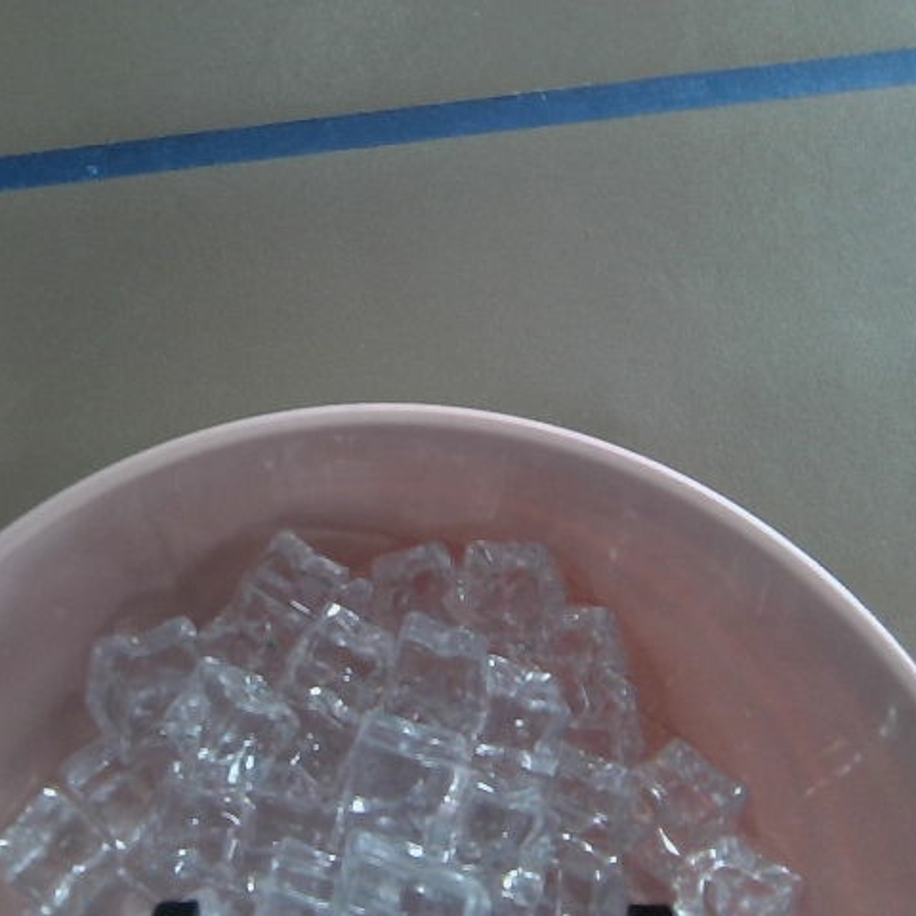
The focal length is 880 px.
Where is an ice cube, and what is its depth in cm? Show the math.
Location: (437, 678)
Endpoints: (429, 723), (455, 627)
Size in the image = √((455 − 429)² + (723 − 627)²) = 99 px
Physical size ≈ 2.1 cm
Distance from the camera = focal length × physical size ÷ size in the image = 880 × 2.1 ÷ 99 = 18.7 cm
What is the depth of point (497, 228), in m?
0.247
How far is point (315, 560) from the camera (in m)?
0.195
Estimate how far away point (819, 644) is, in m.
0.145
